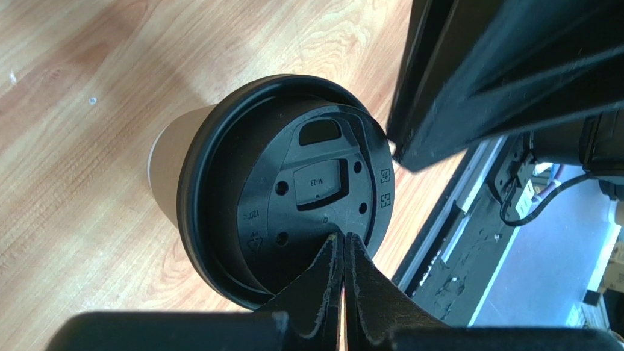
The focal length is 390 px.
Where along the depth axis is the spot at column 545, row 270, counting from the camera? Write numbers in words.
fifty-five centimetres
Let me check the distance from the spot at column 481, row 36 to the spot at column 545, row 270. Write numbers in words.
fifty-nine centimetres
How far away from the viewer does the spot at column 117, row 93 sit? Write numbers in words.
nineteen centimetres
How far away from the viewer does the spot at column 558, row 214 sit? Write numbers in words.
fifty-five centimetres
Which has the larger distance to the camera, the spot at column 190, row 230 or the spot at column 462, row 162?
the spot at column 462, row 162
